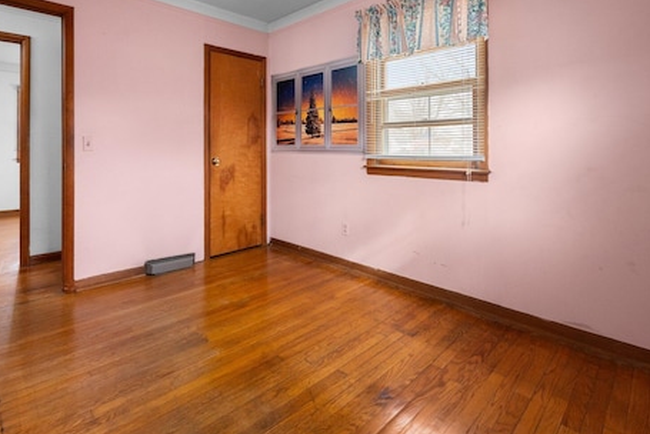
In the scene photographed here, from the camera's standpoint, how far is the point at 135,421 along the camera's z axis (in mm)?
1644

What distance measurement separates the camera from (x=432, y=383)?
80.4 inches

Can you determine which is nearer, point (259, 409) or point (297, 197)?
point (259, 409)

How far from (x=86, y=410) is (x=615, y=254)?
9.60 ft

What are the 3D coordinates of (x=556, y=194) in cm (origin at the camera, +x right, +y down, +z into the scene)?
(146, -15, 253)

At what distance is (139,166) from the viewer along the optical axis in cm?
347

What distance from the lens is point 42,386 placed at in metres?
1.85

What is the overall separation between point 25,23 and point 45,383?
383 centimetres

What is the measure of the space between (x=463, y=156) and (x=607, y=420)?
5.74 ft

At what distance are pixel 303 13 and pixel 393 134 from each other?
1.78 metres

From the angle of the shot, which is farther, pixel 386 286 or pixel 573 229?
pixel 386 286

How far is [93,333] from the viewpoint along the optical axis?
2.41 m

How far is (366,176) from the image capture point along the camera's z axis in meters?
3.62

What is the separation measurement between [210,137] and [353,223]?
1.77m

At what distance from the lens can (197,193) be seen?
3959 mm

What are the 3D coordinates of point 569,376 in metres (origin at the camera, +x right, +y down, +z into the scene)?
(1.29, 0.85, 2.16)

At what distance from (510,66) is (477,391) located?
6.77 ft

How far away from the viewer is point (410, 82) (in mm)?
3177

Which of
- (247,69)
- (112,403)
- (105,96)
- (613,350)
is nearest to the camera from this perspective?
(112,403)

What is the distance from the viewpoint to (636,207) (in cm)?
227

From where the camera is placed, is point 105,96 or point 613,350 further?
point 105,96

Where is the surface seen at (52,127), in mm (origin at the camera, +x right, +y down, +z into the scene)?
(-2989, -979, 3947)

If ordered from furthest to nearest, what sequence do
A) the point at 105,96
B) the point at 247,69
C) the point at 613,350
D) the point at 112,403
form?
the point at 247,69
the point at 105,96
the point at 613,350
the point at 112,403
